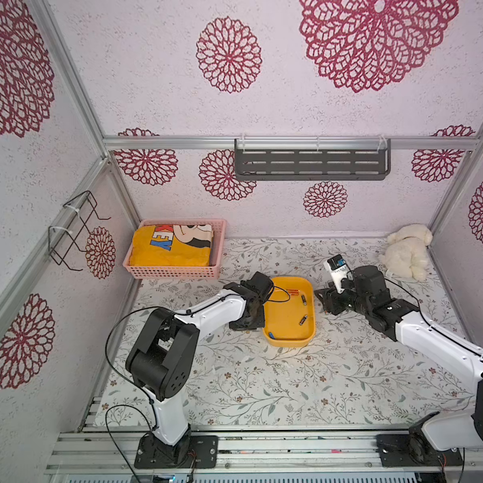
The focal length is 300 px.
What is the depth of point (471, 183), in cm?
103.3
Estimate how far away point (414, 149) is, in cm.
100.5
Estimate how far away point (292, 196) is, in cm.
114.2
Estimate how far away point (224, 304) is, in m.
0.621
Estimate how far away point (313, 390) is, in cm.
85.6
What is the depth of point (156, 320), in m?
0.510
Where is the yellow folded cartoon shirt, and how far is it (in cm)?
(190, 244), 112.1 cm
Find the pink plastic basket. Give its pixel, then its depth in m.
(159, 248), 1.092 m
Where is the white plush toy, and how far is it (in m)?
(406, 254), 1.053 m
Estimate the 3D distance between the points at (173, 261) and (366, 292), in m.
0.690
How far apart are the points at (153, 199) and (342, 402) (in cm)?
95.1
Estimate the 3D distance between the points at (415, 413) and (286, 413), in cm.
35.3
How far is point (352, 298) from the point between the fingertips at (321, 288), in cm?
14.5
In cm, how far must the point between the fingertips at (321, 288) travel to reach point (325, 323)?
18.7
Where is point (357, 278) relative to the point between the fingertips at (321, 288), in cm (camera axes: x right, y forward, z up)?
5.0, -18.9, 3.5
